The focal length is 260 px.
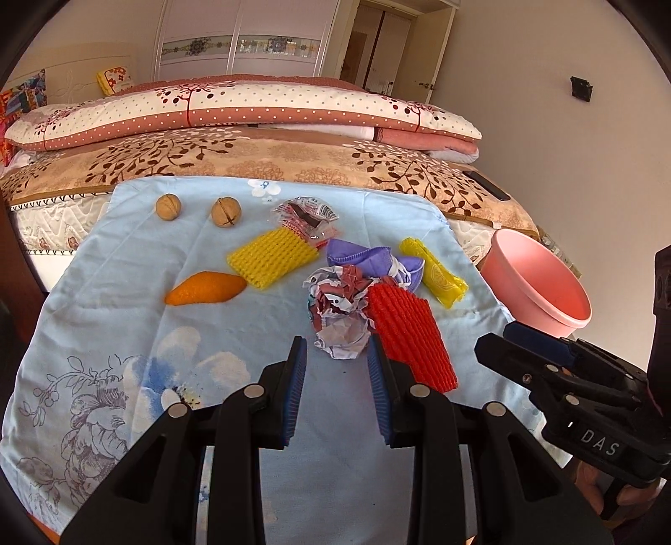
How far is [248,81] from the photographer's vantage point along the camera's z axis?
0.530 metres

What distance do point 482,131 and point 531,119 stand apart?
0.500 meters

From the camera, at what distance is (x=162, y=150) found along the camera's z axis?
1.311 feet

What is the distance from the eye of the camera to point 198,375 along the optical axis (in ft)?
0.493

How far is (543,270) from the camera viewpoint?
1.267ft

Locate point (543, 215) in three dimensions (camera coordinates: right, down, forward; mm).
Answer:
(1222, -363, 1134)

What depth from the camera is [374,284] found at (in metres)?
0.199

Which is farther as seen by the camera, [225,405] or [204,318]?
[204,318]

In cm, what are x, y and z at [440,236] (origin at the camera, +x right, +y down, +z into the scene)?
(15.1, -5.9, 35.4)

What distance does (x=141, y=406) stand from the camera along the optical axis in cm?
11.9

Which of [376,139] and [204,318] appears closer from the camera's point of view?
[204,318]

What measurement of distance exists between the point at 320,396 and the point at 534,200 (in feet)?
5.536

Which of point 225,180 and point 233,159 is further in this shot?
point 233,159

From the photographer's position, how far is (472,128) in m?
0.622

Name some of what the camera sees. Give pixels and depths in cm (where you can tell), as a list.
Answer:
- yellow bag (434,273): 25.7 cm
- light blue floral cloth (126,336): 15.1 cm
- bed (269,159): 43.5 cm
- pink bucket (541,287)
- purple mask (369,262): 22.1 cm
- orange peel (206,289): 19.1 cm

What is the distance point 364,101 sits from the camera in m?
0.550

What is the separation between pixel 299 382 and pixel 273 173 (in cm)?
40.5

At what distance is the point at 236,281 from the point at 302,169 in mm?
299
